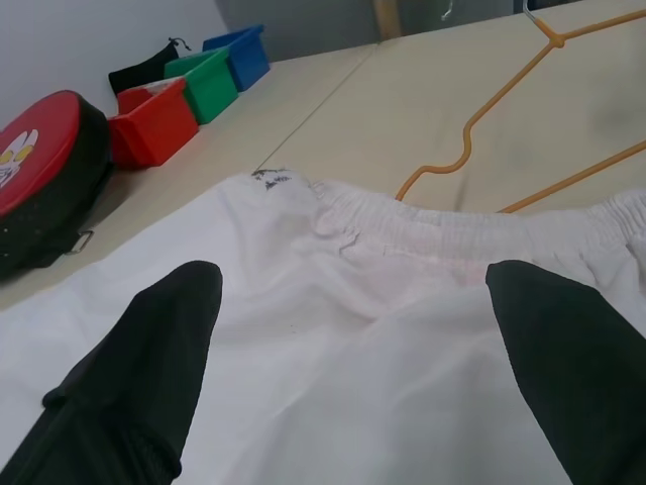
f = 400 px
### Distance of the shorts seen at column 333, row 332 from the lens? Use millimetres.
The shorts seen at column 333, row 332 sits about 210 millimetres away.

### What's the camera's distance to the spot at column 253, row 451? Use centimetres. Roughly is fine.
Depth: 18 centimetres.

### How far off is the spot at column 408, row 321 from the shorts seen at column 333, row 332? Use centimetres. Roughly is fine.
Straight line: 4 centimetres.

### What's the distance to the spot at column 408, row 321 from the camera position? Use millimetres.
The camera is 199 millimetres from the spot at column 408, row 321.

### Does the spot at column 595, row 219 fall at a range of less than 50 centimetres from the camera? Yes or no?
yes

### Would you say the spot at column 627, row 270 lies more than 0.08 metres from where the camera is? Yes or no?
yes

